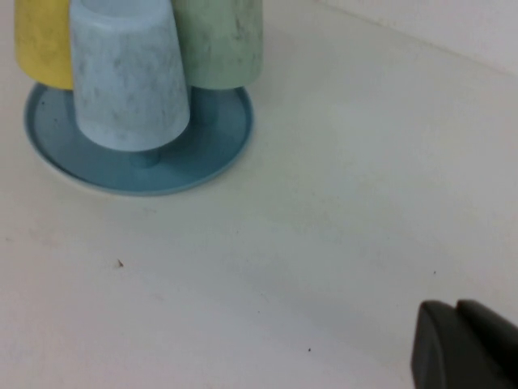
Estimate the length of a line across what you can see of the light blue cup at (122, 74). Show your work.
Real span ≈ 7.2 cm
Opposite edges: (74, 77), (183, 71)
Apparent span = √((183 - 74)² + (77 - 71)²) = 109 px
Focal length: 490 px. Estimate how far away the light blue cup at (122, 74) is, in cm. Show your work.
Depth = focal length × real span / apparent span = 490 × 7.2 / 109 = 32.4 cm
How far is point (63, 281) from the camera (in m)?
0.329
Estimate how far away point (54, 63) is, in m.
0.345
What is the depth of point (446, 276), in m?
0.367
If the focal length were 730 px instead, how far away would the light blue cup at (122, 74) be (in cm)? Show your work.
Depth = focal length × real span / apparent span = 730 × 7.2 / 109 = 48.2 cm
